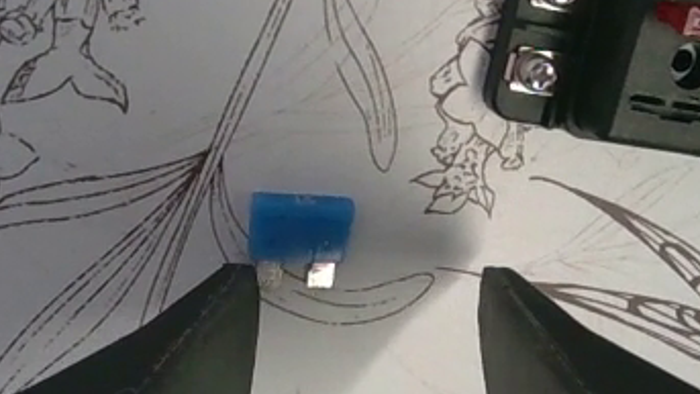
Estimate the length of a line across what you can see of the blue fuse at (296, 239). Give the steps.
True span ~ 1.9 cm
Endpoints: (251, 237), (348, 242)
Apparent span = sqrt((348 - 251)**2 + (242 - 237)**2) = 97 px
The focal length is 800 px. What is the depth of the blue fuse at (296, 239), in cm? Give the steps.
Depth = focal length * true span / apparent span = 800 * 1.9 / 97 = 15.7 cm
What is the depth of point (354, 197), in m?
0.152
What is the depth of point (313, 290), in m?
0.157
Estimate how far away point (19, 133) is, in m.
0.136
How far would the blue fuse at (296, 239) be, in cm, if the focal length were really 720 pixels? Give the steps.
Depth = focal length * true span / apparent span = 720 * 1.9 / 97 = 14.1 cm
